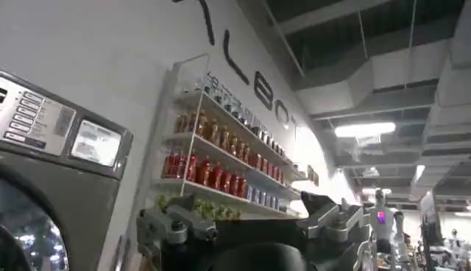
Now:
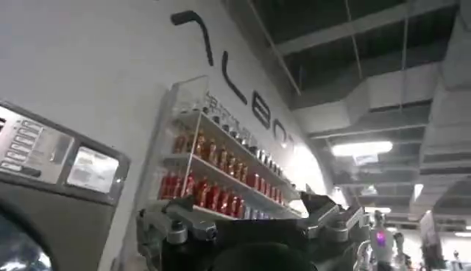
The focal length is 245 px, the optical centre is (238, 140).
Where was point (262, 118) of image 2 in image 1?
[264, 99]
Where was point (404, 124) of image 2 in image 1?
[408, 105]
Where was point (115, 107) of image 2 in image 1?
[116, 87]
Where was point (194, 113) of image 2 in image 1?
[196, 93]
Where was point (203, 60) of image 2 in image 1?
[204, 39]
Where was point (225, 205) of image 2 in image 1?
[228, 183]
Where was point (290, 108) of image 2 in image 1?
[292, 89]
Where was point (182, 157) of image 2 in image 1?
[185, 136]
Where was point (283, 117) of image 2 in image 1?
[286, 98]
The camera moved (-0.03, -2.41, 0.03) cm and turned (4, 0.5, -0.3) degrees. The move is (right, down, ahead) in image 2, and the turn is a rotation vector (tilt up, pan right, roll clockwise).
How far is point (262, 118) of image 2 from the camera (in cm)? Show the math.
Match in image 1: (264, 99)
Lens distortion: small
Without the rotation = (264, 99) rotated by (-4, -0.5, 0.3) degrees = (262, 117)
Shift in y = 117 - 118 = -1 px, too small to triangulate
Depth by eye: about 354.4 cm
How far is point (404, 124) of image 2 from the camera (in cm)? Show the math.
Match in image 1: (408, 105)
Lens distortion: small
Without the rotation = (408, 105) rotated by (-4, -0.5, 0.3) degrees = (404, 123)
Shift in y = 123 - 124 = -1 px, too small to triangulate
Depth by eye: about 483.6 cm
